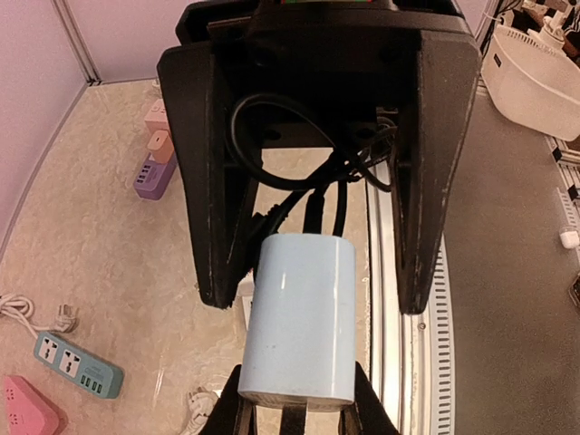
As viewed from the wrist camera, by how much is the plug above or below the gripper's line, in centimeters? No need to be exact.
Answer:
3cm up
